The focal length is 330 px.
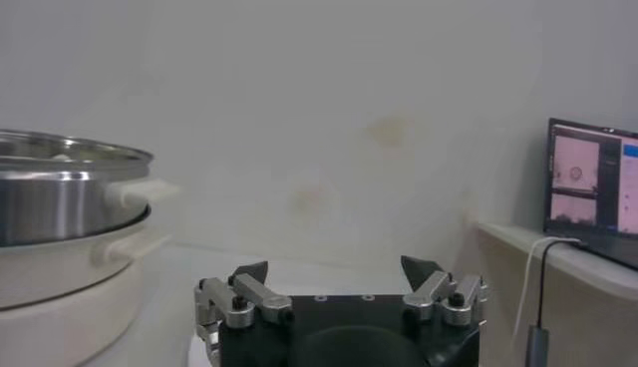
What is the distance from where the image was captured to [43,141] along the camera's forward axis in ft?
1.592

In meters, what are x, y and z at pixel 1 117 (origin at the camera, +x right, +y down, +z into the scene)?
(-0.655, -0.148, 0.667)

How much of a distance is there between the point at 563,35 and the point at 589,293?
0.559m

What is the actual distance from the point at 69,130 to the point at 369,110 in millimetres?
634

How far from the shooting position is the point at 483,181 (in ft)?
2.478

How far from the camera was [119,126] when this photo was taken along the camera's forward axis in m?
0.684

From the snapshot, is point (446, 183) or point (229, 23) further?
point (446, 183)

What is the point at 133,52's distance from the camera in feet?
2.190

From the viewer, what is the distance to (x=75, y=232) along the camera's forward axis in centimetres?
30.4

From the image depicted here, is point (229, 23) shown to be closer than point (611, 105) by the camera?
Yes

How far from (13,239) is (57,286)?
58mm

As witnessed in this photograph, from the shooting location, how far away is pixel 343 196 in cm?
73.4

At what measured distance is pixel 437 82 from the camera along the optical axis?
71.6 cm

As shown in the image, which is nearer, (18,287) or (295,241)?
(18,287)

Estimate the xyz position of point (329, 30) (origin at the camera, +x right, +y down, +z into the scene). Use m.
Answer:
(0.017, -0.332, 0.684)

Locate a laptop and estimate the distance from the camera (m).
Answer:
[591, 188], 0.712 m

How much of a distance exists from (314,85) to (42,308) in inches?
22.52

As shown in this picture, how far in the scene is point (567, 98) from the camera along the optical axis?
747mm
